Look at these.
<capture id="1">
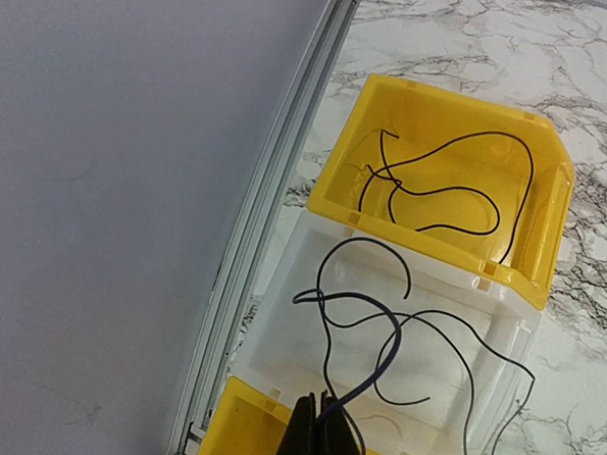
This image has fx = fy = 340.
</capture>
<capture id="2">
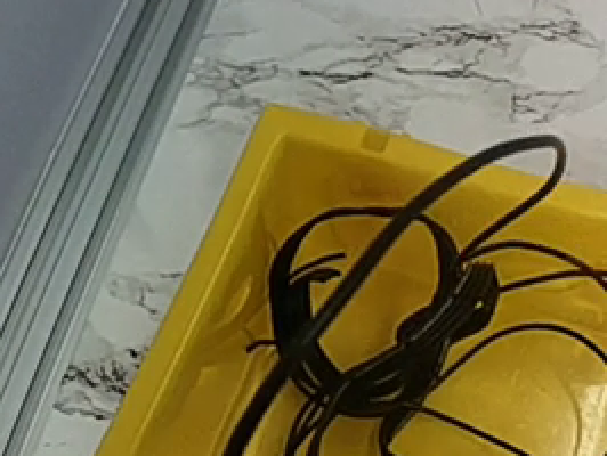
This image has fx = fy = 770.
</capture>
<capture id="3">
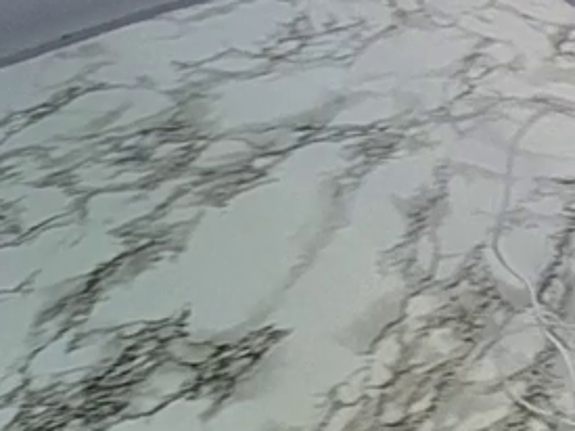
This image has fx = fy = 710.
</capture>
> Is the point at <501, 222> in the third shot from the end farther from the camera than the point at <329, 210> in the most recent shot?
Nope.
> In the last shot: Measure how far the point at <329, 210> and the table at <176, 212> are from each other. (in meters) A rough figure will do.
0.10 m.
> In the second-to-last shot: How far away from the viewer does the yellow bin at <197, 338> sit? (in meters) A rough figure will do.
0.20 m.
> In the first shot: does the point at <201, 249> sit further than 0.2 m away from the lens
Yep.
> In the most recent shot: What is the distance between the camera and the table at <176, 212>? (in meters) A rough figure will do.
0.44 m.
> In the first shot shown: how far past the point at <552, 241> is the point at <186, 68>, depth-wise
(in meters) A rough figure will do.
0.06 m.
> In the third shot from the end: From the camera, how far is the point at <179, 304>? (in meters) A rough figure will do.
0.33 m.
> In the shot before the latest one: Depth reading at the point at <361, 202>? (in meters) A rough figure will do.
0.23 m.
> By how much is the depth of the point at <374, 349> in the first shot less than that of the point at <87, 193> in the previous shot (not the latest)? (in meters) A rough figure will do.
0.07 m.
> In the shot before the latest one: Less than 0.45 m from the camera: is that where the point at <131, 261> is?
Yep.
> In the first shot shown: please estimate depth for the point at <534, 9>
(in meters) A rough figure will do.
0.30 m.
